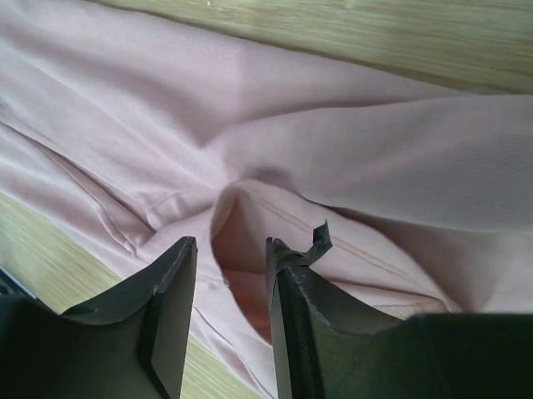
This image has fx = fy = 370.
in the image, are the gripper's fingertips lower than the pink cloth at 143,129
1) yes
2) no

1

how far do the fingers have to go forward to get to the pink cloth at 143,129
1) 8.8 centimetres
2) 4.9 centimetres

1

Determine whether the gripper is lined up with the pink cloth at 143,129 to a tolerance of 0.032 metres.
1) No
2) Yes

1

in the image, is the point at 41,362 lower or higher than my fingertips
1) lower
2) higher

1

